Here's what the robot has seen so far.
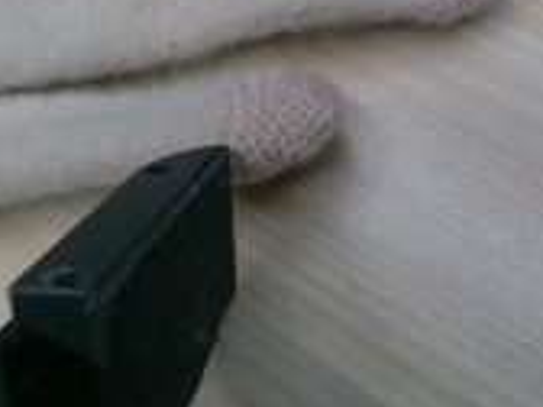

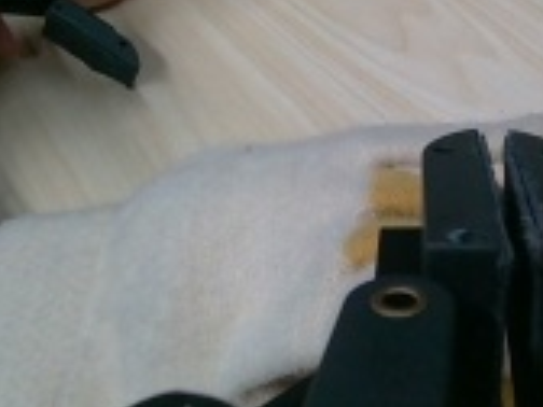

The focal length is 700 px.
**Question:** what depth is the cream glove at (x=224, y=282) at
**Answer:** 19.5 centimetres

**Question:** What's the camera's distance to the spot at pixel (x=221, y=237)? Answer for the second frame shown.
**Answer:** 20.2 centimetres

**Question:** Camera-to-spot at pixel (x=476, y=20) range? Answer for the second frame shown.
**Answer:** 27.1 centimetres

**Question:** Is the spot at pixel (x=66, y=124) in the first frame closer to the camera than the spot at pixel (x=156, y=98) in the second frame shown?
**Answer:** yes

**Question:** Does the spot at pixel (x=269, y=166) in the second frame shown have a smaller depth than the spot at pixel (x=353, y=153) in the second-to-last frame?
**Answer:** no

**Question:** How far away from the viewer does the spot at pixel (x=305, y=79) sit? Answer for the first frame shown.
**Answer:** 11.3 centimetres

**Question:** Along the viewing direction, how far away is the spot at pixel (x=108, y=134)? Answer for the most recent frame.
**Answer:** 30.6 centimetres

